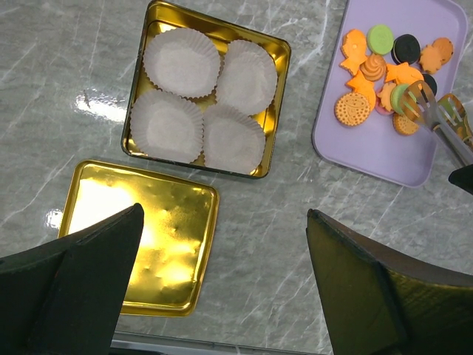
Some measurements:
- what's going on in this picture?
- a gripper is over a grey marbled surface with an empty gold tray, a gold tray holding four white paper liners, and a purple tray of colourful cookie-like pieces that another gripper or tongs is reaching into.
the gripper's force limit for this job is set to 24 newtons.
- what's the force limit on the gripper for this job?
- the gripper's force limit is 24 newtons.
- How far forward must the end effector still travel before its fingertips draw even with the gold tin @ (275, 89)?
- Roughly 24.4 centimeters.
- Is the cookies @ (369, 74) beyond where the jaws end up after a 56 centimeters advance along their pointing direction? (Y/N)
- N.
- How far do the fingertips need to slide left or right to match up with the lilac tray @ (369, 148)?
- Right by 21.0 centimeters.
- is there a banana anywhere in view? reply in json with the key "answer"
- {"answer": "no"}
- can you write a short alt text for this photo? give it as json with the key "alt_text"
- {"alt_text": "a gripper above a grey marbled surface with two gold trays and a purple tray of cookie-like pieces"}
